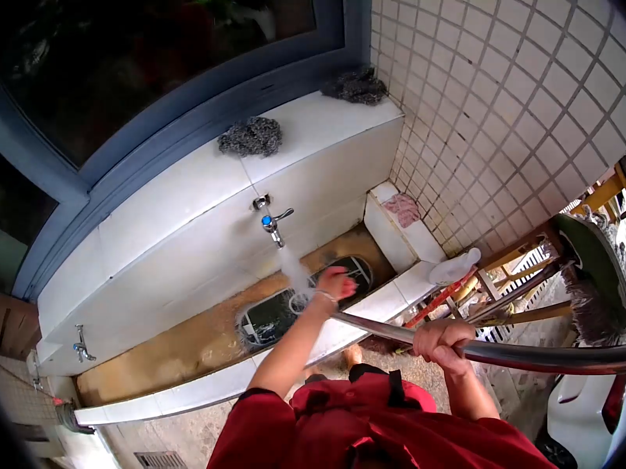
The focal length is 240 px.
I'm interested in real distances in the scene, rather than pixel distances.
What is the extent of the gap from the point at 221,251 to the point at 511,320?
0.921 m

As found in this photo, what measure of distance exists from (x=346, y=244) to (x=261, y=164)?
570 millimetres

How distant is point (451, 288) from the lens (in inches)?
27.78

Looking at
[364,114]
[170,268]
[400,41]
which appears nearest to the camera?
[400,41]

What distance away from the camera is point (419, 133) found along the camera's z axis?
491 millimetres

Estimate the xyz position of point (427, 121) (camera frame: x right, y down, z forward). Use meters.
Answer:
(0.247, -0.247, 0.441)

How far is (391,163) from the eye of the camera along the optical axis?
68.2cm

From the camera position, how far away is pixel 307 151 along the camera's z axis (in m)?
0.474

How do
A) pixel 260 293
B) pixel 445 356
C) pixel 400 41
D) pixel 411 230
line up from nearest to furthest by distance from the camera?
pixel 445 356 → pixel 400 41 → pixel 411 230 → pixel 260 293

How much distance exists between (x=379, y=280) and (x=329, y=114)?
64.7 cm

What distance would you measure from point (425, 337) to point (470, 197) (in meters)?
0.341

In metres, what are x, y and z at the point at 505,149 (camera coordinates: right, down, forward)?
(0.320, -0.140, 0.286)

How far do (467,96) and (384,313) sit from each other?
542mm

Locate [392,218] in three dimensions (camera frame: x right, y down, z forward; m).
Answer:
(0.242, -0.049, 0.701)

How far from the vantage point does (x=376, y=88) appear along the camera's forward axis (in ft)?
1.520

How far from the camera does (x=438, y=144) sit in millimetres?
451

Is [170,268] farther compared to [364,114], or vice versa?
[170,268]

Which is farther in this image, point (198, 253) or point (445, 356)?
point (198, 253)

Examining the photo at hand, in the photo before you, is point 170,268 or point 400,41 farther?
point 170,268

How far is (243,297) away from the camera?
920mm

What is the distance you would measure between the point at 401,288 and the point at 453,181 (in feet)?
1.042

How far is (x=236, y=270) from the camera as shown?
77.0 cm

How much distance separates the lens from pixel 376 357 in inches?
47.88
